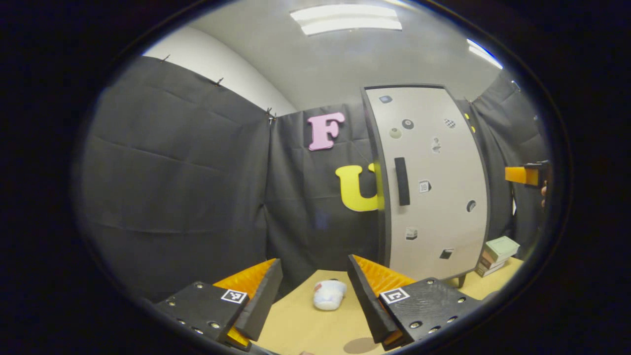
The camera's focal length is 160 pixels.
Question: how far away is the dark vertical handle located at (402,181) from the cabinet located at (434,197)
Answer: From the cabinet located at (434,197) to the dark vertical handle located at (402,181) it is 0.118 metres.

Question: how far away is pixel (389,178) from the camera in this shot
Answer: Pixel (389,178) is at a depth of 0.438 metres.

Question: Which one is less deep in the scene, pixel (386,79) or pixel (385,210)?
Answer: From the camera's viewpoint, the closer of pixel (386,79) and pixel (385,210) is pixel (385,210).

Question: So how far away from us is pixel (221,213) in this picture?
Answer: Looking through the camera, pixel (221,213) is about 0.834 metres away.

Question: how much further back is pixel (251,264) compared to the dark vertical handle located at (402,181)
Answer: Subtracting the depth of the dark vertical handle located at (402,181) from that of pixel (251,264) gives 0.519 metres.

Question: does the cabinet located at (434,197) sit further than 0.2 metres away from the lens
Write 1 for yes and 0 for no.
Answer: 1

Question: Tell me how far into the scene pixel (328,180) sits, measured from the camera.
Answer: The distance from the camera to pixel (328,180) is 1.120 metres.

